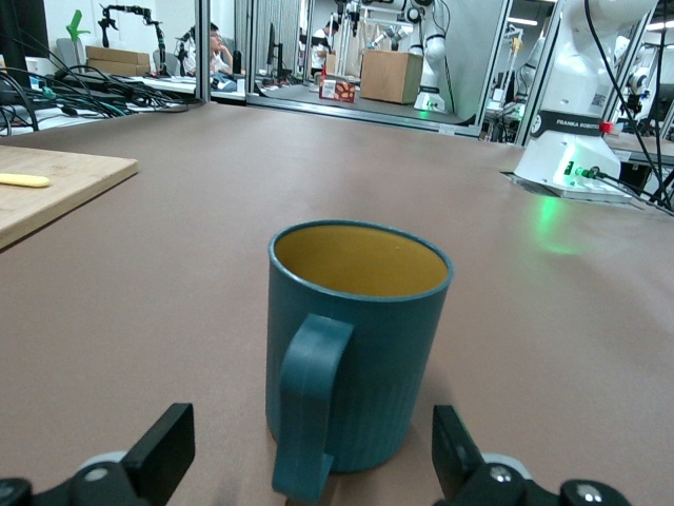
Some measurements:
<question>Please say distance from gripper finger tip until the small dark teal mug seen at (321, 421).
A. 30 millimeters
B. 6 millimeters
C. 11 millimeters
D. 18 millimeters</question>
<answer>A. 30 millimeters</answer>
